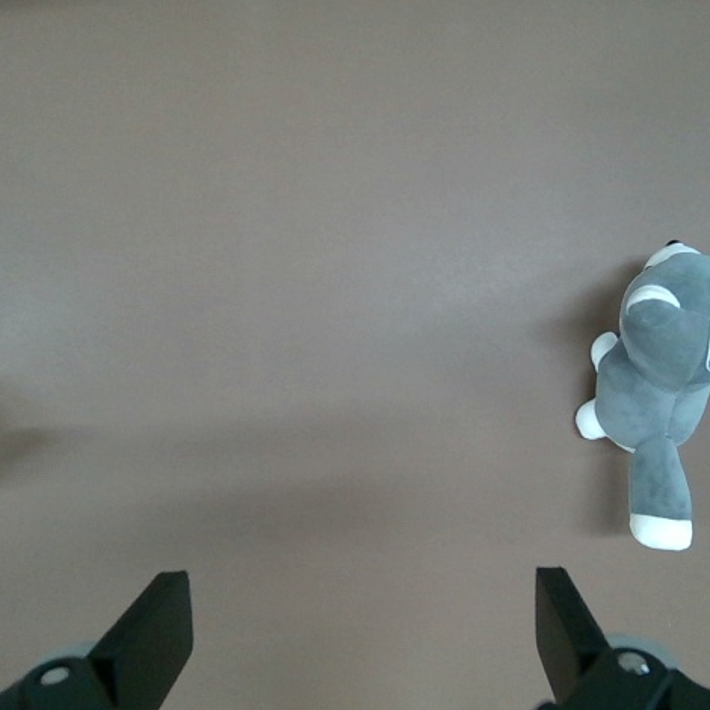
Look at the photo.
<question>Give me the side offset to the toy seen at (x=695, y=317), measured from the fingertips.
Options: 24.7 centimeters left | 24.7 centimeters right</question>
<answer>24.7 centimeters right</answer>
<question>How far ahead, along the approach direction, is the toy seen at (x=695, y=317) from the gripper fingers?
Options: 13.7 centimeters | 45.6 centimeters | 30.5 centimeters | 20.5 centimeters</question>
<answer>30.5 centimeters</answer>
<question>How much up-down offset separates the toy seen at (x=695, y=317) from the TCP's approach line in the tool frame?
Options: 6.2 centimeters down | 6.2 centimeters up</question>
<answer>6.2 centimeters up</answer>
